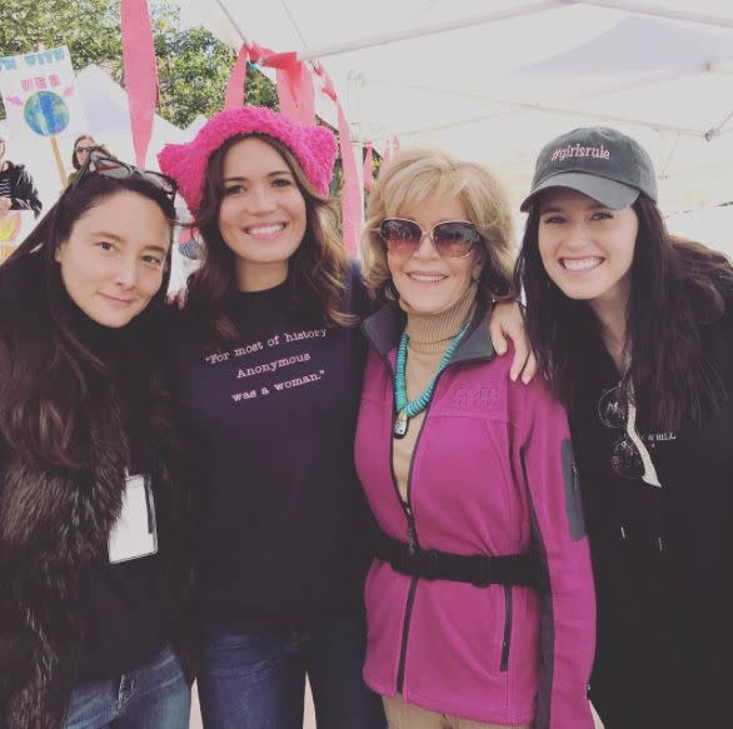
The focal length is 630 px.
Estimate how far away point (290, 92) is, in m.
3.193
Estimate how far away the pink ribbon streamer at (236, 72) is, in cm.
295.5
